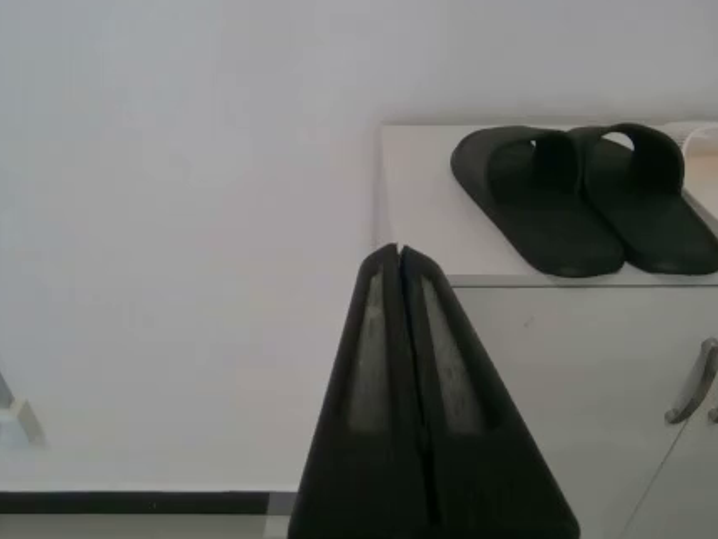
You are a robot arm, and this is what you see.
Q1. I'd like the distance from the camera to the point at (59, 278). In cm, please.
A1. 55.2 cm.

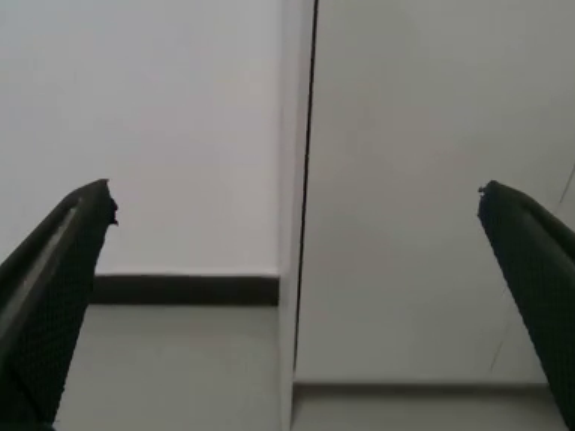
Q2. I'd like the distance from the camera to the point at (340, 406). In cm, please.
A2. 58.7 cm.

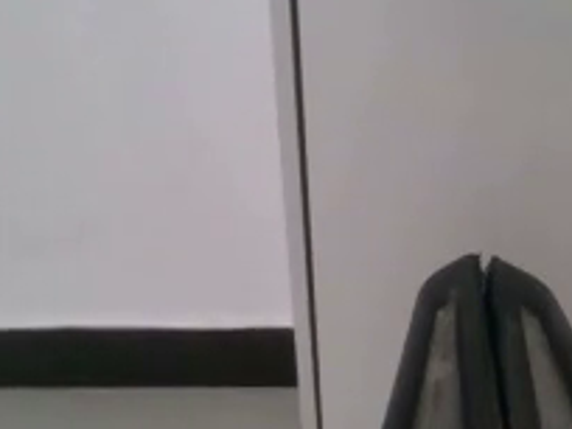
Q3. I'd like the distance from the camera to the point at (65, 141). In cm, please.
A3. 61.3 cm.

